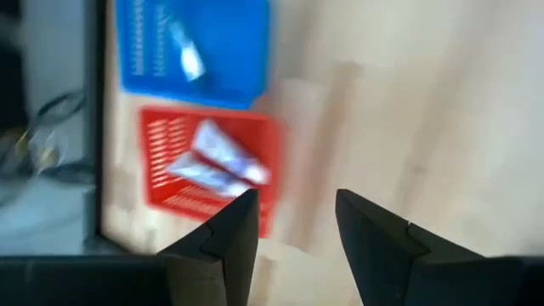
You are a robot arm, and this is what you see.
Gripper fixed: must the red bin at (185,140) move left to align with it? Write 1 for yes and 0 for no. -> 0
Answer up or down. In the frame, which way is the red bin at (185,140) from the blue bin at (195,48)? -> down
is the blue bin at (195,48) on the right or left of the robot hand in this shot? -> left
